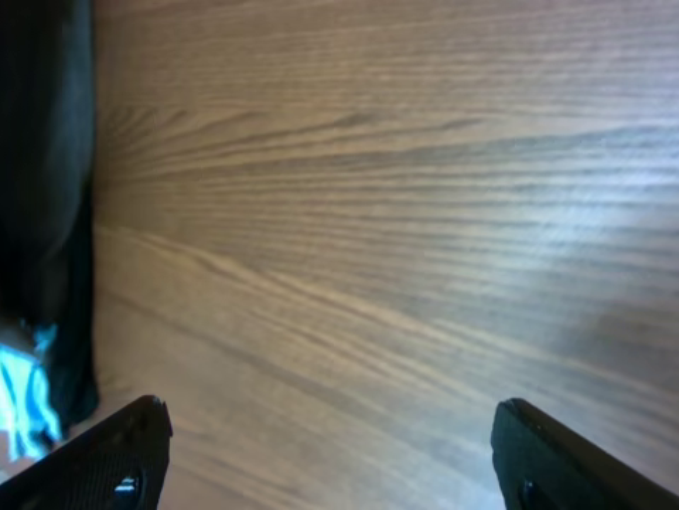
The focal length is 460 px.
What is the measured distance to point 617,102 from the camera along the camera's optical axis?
0.223m

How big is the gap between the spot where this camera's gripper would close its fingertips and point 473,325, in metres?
0.193

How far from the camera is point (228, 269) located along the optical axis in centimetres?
38.1

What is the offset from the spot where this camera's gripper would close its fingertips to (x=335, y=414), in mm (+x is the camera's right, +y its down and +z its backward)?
(0, 80, -235)

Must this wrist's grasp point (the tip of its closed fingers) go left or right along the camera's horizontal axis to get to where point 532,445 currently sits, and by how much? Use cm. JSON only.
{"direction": "right", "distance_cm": 3.5}

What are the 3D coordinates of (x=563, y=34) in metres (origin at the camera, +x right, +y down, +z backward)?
(0.114, -0.112, -0.234)

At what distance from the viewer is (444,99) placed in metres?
0.270

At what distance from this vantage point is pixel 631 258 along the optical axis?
22.4 cm

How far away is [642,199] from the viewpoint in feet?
0.722

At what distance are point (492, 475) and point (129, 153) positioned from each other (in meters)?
0.418

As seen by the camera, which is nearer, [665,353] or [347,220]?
[665,353]

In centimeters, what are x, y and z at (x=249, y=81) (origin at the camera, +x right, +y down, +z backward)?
(-7.0, -13.5, -35.4)

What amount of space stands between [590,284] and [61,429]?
600 millimetres

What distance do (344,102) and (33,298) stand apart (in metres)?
0.394

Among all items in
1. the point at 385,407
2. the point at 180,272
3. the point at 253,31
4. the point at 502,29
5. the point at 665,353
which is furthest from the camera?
the point at 180,272

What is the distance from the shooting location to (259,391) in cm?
37.1

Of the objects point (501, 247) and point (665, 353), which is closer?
point (665, 353)

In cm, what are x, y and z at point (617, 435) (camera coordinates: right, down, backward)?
(14.0, 9.1, -23.3)

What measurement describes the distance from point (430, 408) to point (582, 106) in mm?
191

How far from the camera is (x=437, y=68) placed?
27.1cm

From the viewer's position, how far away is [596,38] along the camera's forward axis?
22.6 centimetres

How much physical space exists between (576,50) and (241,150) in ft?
0.784

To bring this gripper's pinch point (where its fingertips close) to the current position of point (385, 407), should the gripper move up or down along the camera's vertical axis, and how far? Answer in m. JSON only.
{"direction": "down", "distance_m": 0.067}

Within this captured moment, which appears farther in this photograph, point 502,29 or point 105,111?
point 105,111

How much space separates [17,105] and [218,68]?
9.42 inches

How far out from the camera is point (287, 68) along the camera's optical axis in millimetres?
333

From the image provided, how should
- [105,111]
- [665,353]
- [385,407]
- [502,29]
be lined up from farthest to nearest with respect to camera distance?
[105,111]
[385,407]
[502,29]
[665,353]
